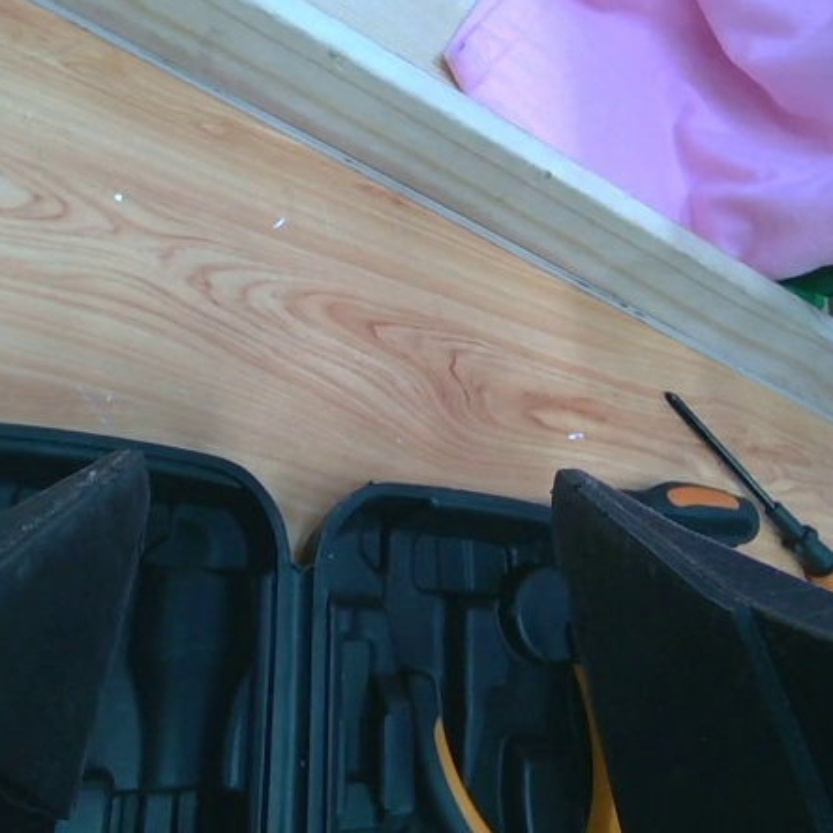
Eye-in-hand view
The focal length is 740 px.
Operator: compared to the black tool case near (257, 710), is the screwdriver near (824, 565) farther from or closer to the camera?
Robot: Farther.
Operator: Hey, if someone wanted to slide the black tool case near (257, 710) so it lines up with the gripper, would they push it right or left in the photo?
Robot: Right.
Operator: Suppose the screwdriver near (824, 565) doesn't move. Would the gripper need to move left to come in line with it? (yes/no)
Robot: No.
